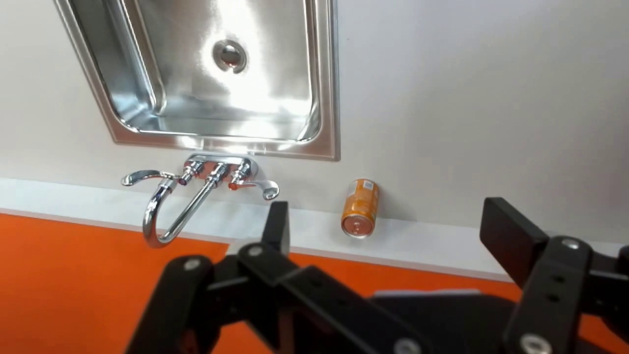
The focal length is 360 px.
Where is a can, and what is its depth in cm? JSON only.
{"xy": [361, 202], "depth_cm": 62.2}
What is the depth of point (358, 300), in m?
0.087
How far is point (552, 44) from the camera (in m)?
0.479
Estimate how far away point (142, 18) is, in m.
0.689
